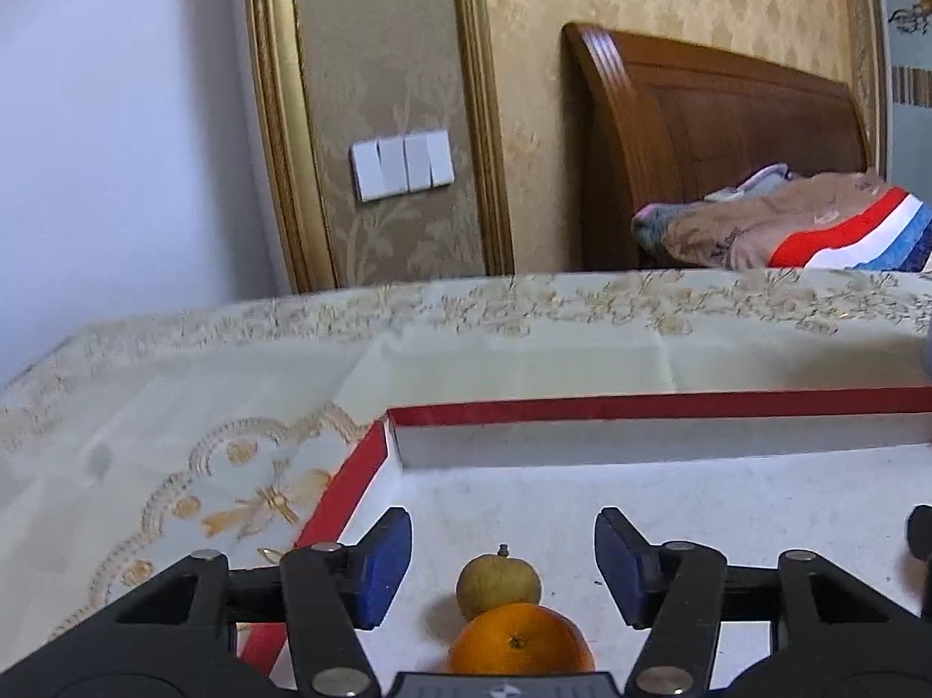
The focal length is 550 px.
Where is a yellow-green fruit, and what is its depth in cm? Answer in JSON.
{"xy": [491, 580], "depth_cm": 17.7}
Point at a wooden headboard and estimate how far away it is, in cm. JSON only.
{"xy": [687, 118], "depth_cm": 116.9}
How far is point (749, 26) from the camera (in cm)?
140.2
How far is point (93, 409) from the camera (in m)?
0.377
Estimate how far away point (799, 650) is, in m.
0.060
